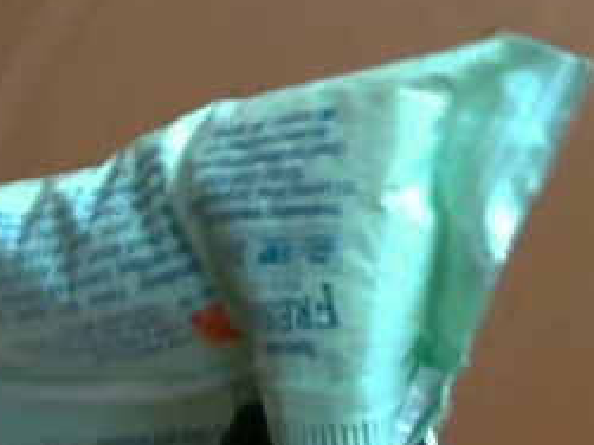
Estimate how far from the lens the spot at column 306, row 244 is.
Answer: 7.8cm.
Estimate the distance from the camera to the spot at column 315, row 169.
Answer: 8.0cm.
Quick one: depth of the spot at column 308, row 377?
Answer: 7.7cm.
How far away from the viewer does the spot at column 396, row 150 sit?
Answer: 7.8cm.
